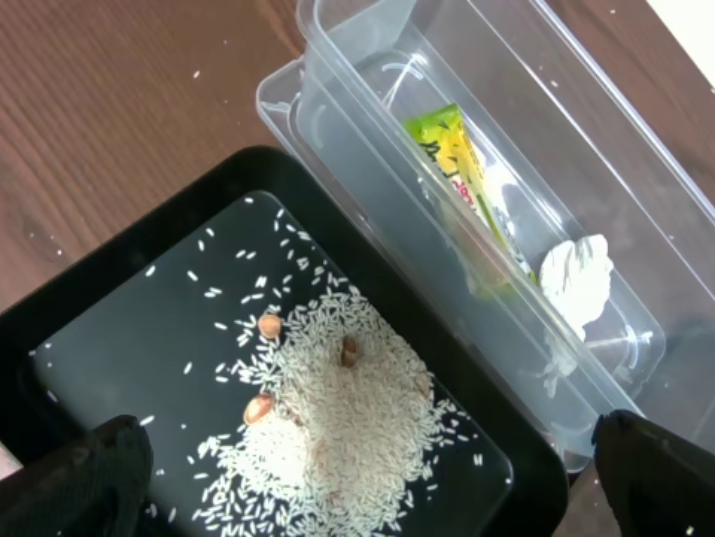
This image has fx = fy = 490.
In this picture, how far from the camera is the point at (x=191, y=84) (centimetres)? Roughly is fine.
Roughly 32 cm.
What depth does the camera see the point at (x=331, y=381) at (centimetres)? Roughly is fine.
It's about 29 cm away.
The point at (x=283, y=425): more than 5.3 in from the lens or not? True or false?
true
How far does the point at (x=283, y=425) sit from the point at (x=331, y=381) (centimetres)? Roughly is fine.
Roughly 4 cm.
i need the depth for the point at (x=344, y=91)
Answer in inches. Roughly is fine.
About 9 in.
